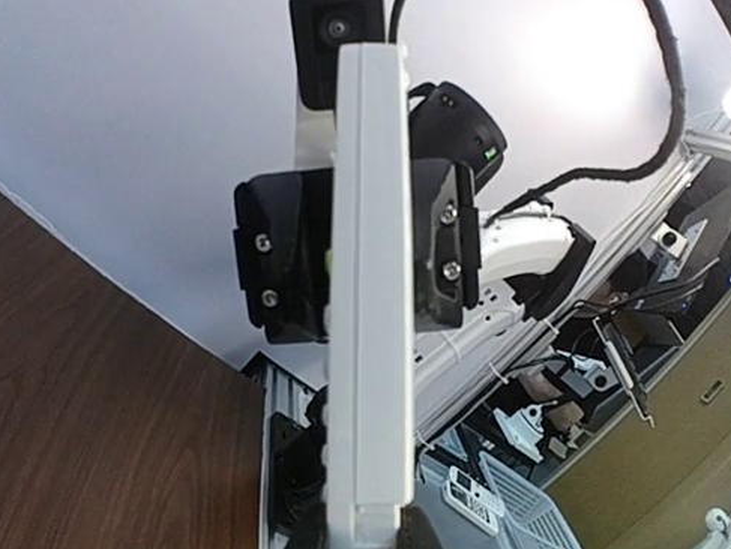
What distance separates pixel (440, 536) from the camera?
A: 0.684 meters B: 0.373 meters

A: 0.684 meters

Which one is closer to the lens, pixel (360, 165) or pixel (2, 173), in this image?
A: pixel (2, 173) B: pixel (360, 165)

B: pixel (360, 165)

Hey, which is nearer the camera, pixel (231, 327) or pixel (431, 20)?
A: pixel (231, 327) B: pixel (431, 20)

B: pixel (431, 20)

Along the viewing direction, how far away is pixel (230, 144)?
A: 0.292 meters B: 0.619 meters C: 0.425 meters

B: 0.619 meters

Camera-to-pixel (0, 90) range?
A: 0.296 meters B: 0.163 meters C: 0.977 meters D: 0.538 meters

D: 0.538 meters

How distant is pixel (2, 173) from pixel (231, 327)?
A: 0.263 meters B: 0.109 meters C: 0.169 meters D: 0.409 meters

D: 0.409 meters

